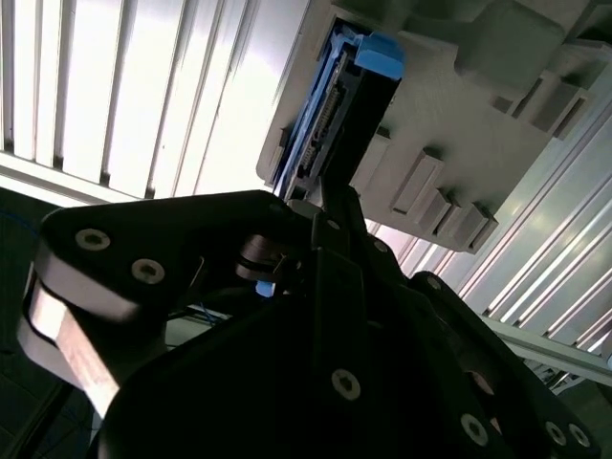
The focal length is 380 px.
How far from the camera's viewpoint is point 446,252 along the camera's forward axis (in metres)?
0.356

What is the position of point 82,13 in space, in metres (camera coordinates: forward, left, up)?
(0.262, 0.156, 0.149)

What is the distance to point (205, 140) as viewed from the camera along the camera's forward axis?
30.8cm

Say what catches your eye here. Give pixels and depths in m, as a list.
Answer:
- disk [331, 114]: 0.142 m
- holder plate [478, 142]: 0.294 m

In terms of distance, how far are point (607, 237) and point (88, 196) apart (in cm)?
47.2

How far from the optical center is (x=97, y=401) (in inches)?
2.68

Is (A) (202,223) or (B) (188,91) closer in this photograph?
(A) (202,223)

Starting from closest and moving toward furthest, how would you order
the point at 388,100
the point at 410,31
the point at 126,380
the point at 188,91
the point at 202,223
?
1. the point at 126,380
2. the point at 202,223
3. the point at 388,100
4. the point at 410,31
5. the point at 188,91

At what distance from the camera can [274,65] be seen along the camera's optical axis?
0.276m

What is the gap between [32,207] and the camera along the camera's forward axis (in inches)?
49.54

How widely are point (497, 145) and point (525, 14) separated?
17.9 centimetres

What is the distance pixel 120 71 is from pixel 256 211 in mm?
240

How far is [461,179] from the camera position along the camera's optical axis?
0.310 m

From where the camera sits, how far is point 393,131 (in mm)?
291

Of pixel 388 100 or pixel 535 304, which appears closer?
pixel 388 100

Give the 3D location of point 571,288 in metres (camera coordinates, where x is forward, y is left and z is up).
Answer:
(0.373, -0.265, -0.061)

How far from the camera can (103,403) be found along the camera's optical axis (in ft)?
0.219
